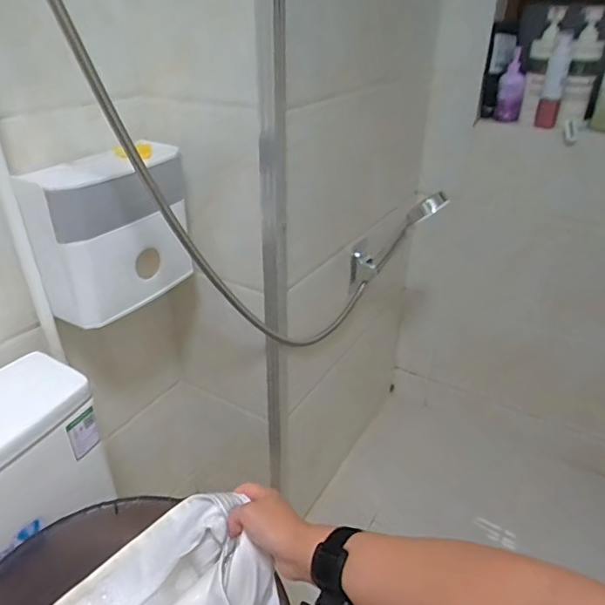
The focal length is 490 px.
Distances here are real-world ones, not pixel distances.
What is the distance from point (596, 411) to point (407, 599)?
121.2 centimetres

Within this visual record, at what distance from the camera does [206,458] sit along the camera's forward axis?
1.139 metres

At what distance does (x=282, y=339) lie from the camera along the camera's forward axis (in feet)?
2.943

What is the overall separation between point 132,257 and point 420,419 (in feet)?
4.182

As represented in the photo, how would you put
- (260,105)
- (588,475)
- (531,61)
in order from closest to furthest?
1. (260,105)
2. (531,61)
3. (588,475)

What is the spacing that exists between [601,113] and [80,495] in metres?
1.384

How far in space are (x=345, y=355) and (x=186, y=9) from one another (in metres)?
1.220

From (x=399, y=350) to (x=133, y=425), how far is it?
0.885 m

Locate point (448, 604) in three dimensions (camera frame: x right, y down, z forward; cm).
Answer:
(10.0, 20.6, 33.7)

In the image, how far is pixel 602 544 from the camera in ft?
4.205

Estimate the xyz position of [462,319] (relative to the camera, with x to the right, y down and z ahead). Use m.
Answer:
(0.456, 0.048, 1.407)

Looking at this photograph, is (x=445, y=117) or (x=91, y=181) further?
(x=445, y=117)

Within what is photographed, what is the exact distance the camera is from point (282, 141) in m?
0.739

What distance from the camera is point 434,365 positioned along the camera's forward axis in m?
1.581

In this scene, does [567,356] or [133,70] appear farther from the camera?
[567,356]

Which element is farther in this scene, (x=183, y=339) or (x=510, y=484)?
(x=510, y=484)

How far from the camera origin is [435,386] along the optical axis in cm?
162.2

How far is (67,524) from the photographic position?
0.625m

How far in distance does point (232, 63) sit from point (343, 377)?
1.243m

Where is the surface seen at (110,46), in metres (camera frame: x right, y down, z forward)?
(-0.308, -0.410, 0.791)

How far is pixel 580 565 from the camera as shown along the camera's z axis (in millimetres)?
1306

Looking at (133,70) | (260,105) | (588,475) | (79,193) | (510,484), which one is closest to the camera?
(79,193)

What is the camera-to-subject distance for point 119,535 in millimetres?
650
